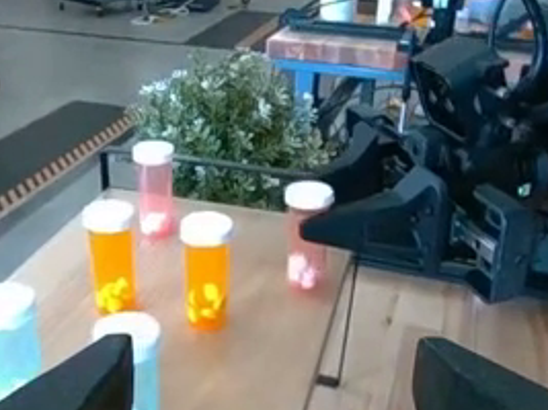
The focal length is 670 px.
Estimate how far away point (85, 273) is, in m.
0.41
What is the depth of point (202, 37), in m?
5.04
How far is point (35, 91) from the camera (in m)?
3.99
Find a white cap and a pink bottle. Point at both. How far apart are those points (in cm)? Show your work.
White cap: pixel (1, 308), depth ≈ 27.9 cm
Pink bottle: pixel (150, 154), depth ≈ 43.3 cm
Difference across the image ≈ 9.9 cm
Depth difference = 43.3 - 27.9 = 15.4 cm
Straight-line distance = sqrt(difference across the image^2 + depth difference^2) = sqrt(9.9^2 + 15.4^2) = 18.3 cm
